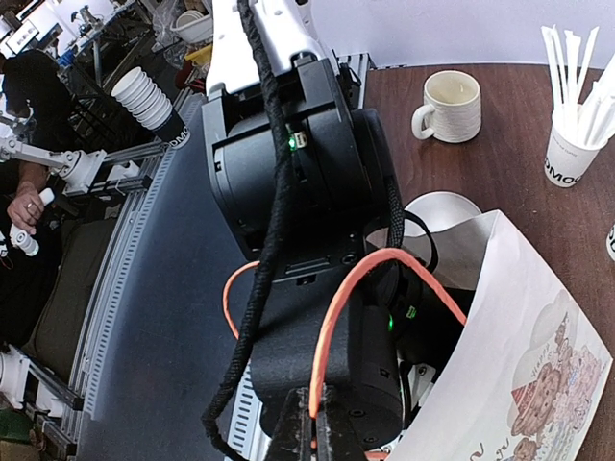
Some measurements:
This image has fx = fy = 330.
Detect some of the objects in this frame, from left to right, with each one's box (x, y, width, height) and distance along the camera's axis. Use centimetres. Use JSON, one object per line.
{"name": "paper cup stack", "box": [111, 67, 79, 81], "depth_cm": 59.2}
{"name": "white paper cup", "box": [111, 66, 36, 37], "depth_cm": 58.1}
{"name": "yellow container", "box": [185, 44, 27, 22], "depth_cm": 84.6}
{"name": "white saucer", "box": [405, 191, 76, 46], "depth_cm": 41.4}
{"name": "white ceramic mug", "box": [412, 70, 69, 73], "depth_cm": 44.6}
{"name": "white plastic straw", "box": [541, 26, 21, 86], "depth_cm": 27.7}
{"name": "white paper cup", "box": [545, 112, 60, 75], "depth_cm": 35.4}
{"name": "white plastic straw", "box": [564, 31, 17, 112], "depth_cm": 32.3}

